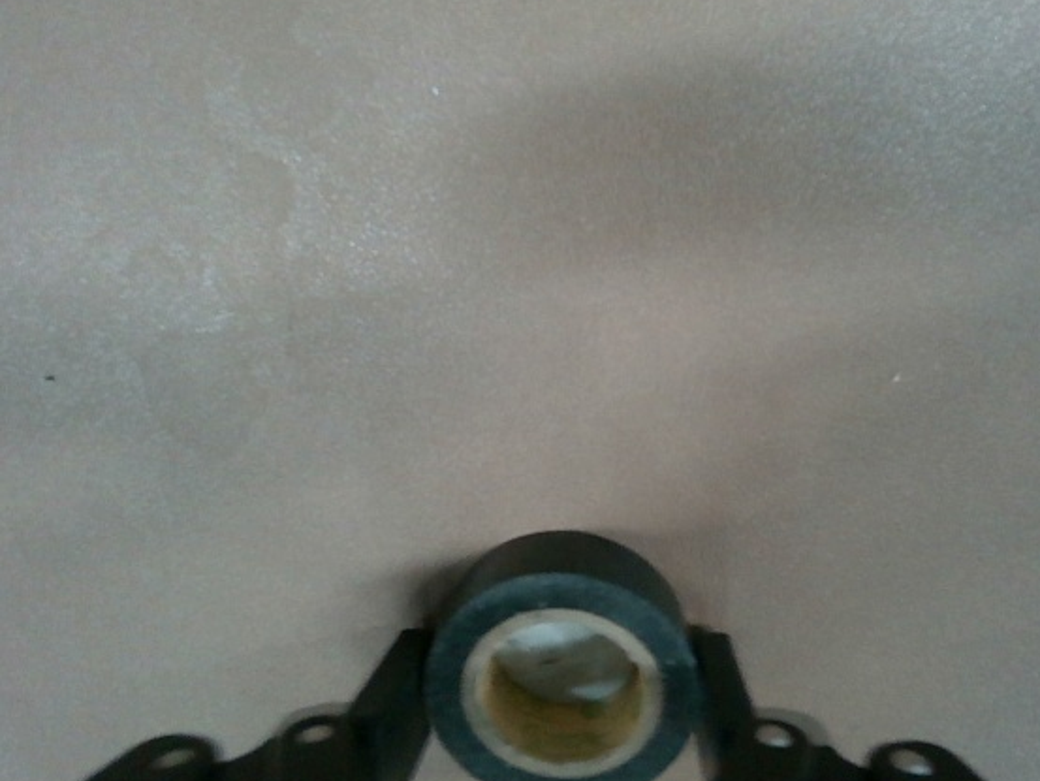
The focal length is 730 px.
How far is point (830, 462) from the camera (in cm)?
14.5
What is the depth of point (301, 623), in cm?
15.6
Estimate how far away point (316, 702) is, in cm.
16.2
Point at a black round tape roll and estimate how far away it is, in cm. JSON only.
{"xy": [561, 678], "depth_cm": 15.8}
